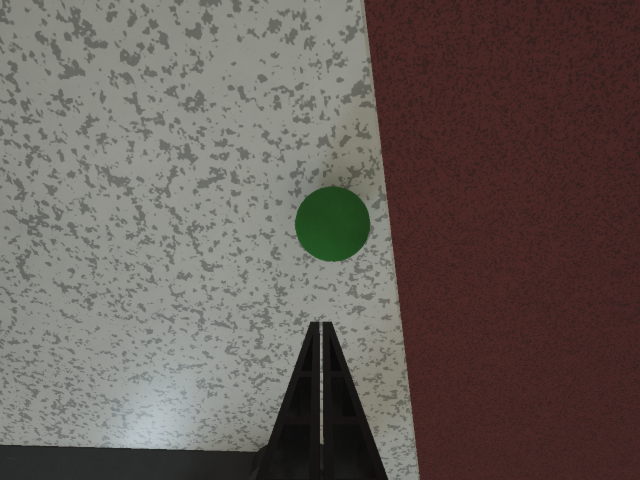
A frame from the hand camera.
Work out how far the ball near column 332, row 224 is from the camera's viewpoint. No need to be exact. 20 cm
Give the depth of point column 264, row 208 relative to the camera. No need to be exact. 24 cm
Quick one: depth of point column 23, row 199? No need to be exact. 24 cm
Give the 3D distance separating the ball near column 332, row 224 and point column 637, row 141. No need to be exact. 115 cm
